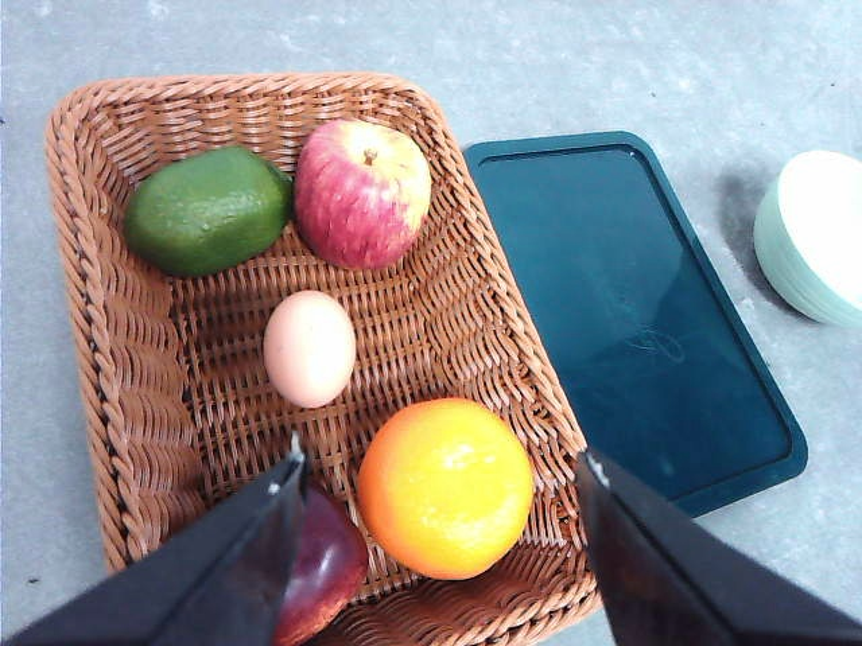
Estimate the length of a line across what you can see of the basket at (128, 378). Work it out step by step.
Real size ~ 19.8 cm
Opposite edges: (83, 398), (535, 329)
Size in the image = sqrt((535 - 83)**2 + (398 - 329)**2) = 457 px
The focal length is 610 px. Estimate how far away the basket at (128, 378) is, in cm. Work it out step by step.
Distance from the camera = focal length * real size / size in the image = 610 * 19.8 / 457 = 26.4 cm
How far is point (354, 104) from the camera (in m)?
0.35
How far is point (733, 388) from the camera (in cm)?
40.4
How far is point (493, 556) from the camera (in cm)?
25.6
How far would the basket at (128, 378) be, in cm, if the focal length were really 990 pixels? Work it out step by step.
Distance from the camera = focal length * real size / size in the image = 990 * 19.8 / 457 = 42.9 cm
